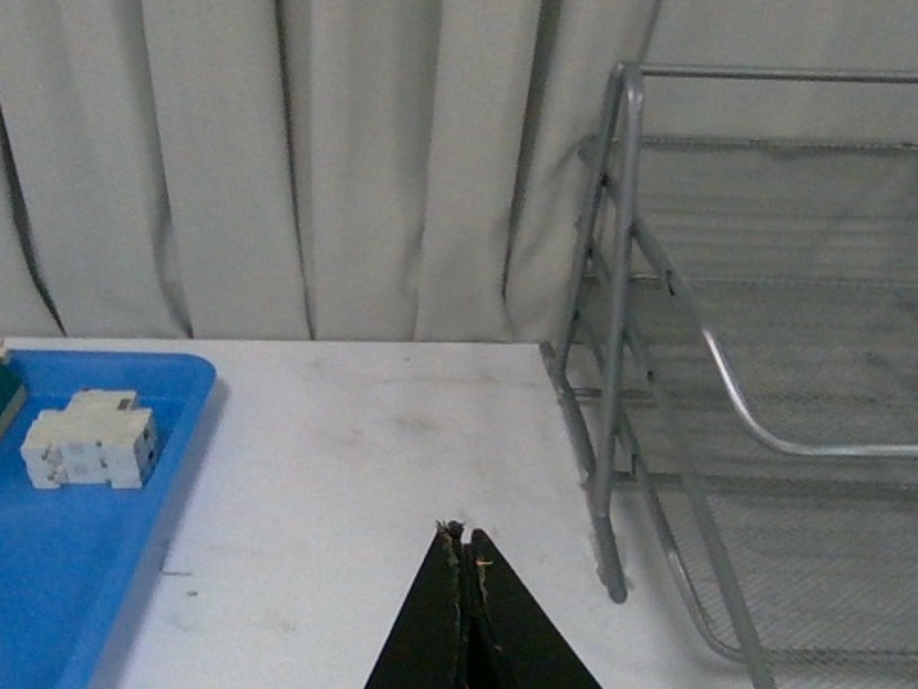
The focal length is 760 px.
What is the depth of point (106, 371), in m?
0.602
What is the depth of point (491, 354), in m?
0.674
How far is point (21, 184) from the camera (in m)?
0.589
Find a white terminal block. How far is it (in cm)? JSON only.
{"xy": [103, 441], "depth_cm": 49.5}
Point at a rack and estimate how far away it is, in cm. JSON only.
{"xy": [792, 271], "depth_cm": 60.0}
